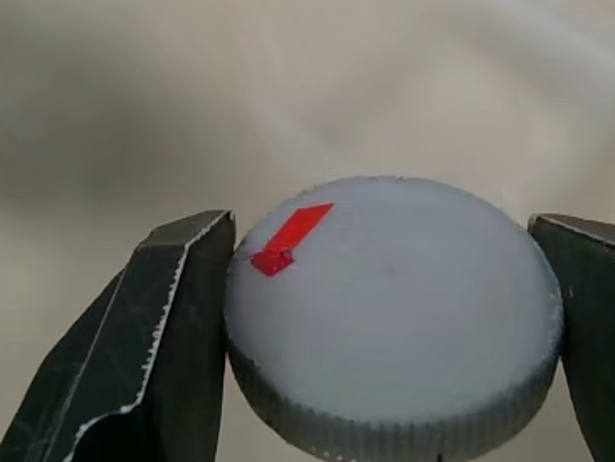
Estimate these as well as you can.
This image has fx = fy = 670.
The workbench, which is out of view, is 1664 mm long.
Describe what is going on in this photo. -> Two dark gripper jaws are on either side of a round object with a ridged edge, which looks like a bottle or jar cap. Its flat top has a small angled mark near one edge. The background is a plain, pale, blurry surface.
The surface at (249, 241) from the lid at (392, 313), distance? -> 2.5 centimeters.
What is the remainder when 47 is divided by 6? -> The remainder is 5.
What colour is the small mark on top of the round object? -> Red
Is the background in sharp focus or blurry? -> Blurry
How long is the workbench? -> The workbench is 1664 mm long.
